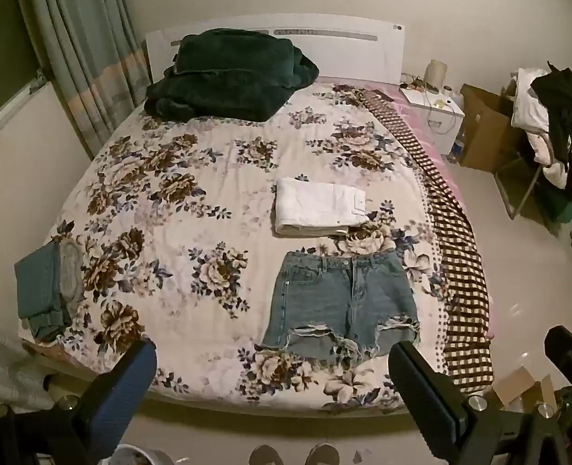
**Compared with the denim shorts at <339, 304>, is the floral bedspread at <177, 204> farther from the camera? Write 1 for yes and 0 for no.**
1

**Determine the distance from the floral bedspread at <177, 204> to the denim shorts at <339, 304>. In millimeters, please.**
The segment joining the floral bedspread at <177, 204> and the denim shorts at <339, 304> has a length of 768 mm.

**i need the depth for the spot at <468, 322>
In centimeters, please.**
Relative to the camera, the spot at <468, 322> sits at a depth of 80 cm.

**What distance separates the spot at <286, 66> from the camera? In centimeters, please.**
The range from the camera to the spot at <286, 66> is 164 cm.

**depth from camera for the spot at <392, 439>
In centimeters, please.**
The range from the camera to the spot at <392, 439> is 99 cm.

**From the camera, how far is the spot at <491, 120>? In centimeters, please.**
In this image, the depth of the spot at <491, 120> is roughly 172 cm.

